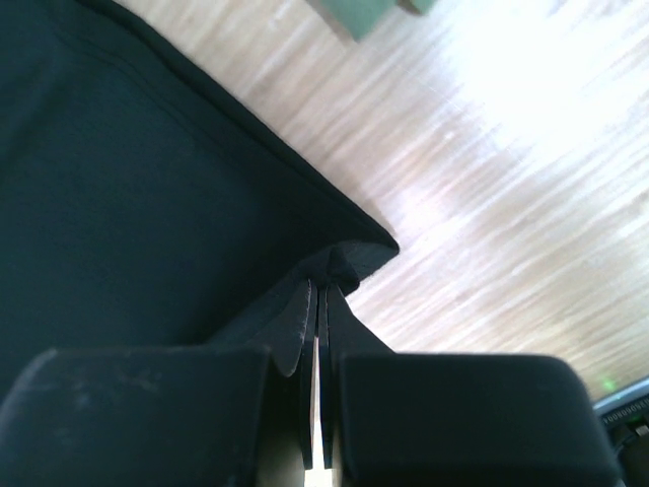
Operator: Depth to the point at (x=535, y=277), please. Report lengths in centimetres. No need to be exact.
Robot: 23 cm.
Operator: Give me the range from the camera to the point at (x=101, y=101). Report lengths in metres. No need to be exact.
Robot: 0.21 m.
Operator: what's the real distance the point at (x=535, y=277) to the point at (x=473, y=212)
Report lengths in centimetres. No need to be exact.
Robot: 6 cm.
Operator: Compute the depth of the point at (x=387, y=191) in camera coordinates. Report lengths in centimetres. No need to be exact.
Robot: 22 cm.
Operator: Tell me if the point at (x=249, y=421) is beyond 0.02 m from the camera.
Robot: Yes.
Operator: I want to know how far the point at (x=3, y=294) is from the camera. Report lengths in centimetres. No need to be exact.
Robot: 27 cm.
